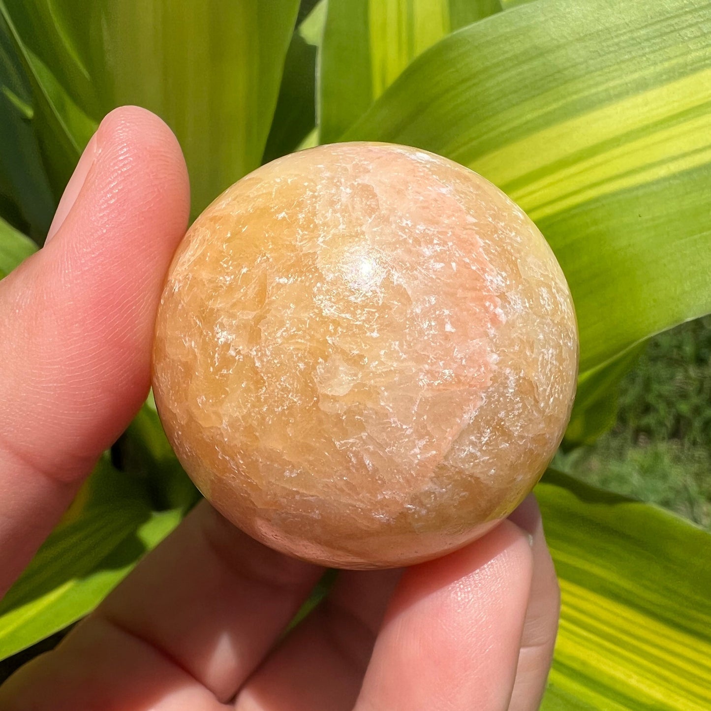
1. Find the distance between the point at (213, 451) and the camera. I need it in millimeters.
Looks like 126 mm.
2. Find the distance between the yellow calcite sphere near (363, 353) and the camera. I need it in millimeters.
Looks like 120 mm.
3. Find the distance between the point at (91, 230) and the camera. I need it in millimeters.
Looks like 133 mm.
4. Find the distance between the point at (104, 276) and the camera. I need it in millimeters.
Looks like 133 mm.
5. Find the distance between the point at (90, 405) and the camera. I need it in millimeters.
Looks like 135 mm.
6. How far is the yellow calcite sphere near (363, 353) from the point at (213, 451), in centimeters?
Approximately 2.3 cm.
